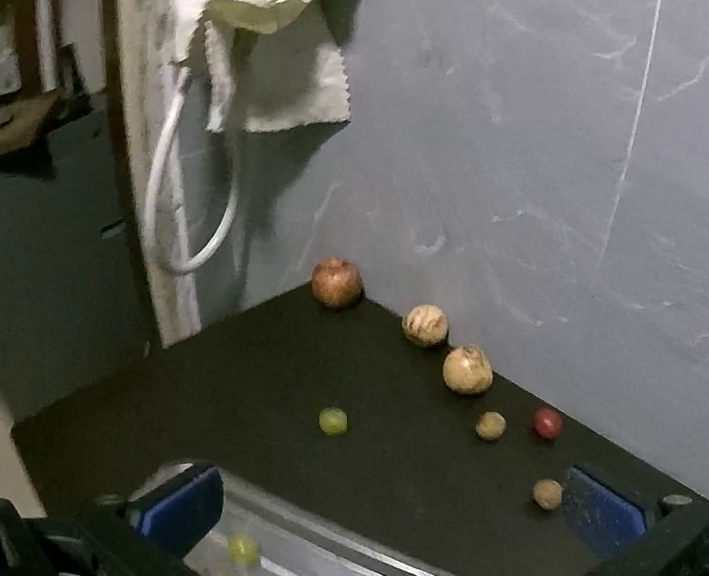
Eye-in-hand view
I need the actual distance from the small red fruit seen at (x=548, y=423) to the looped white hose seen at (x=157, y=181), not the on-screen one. About 54.4 cm
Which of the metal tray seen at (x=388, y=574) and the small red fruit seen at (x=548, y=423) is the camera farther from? The small red fruit
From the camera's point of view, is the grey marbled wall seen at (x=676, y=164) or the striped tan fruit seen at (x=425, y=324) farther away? The striped tan fruit
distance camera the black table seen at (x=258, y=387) About 55.8 cm
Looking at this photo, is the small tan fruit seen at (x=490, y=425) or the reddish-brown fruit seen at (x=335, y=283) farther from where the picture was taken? The reddish-brown fruit
